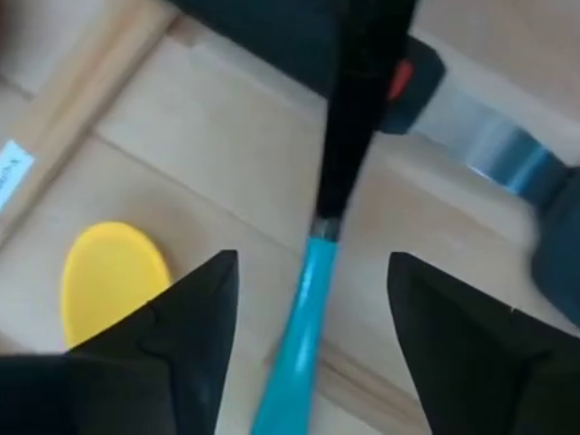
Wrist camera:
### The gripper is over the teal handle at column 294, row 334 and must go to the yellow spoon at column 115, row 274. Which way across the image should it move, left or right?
left

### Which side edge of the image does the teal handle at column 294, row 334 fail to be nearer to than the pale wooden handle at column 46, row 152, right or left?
left

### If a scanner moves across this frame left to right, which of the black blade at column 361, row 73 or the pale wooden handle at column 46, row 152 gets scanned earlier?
the pale wooden handle

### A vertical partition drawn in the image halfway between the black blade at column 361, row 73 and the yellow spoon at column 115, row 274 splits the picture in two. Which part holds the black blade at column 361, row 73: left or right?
right

